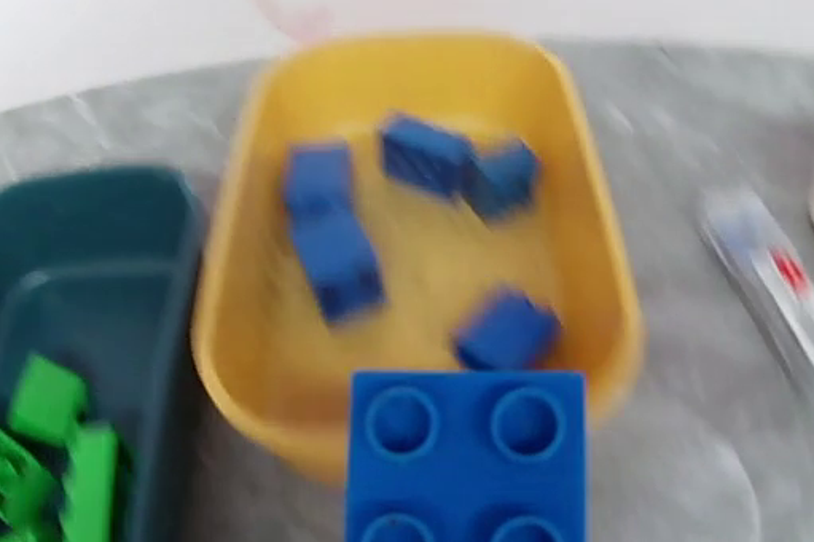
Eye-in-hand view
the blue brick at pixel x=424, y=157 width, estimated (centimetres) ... 3.4
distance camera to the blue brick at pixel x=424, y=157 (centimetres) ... 34.2
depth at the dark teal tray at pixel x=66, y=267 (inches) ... 12.6
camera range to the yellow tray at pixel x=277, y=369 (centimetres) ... 29.5
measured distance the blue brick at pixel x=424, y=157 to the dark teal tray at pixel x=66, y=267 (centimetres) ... 20.8
